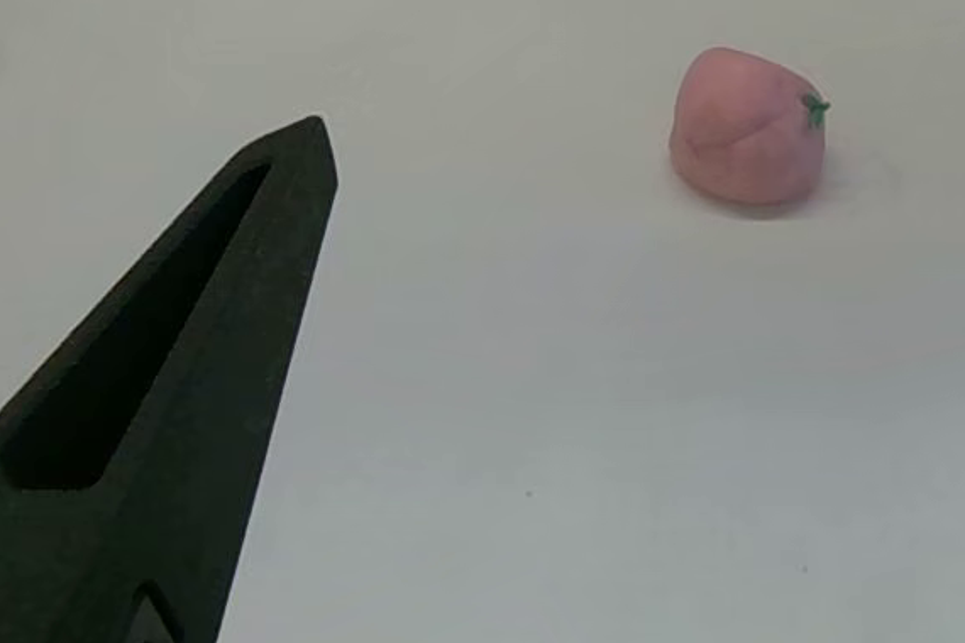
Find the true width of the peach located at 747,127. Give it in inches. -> 2.1
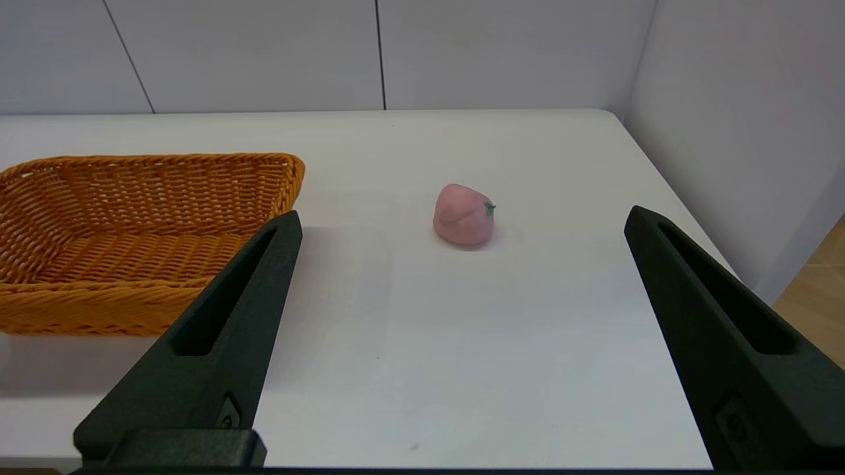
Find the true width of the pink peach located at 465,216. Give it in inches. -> 2.1
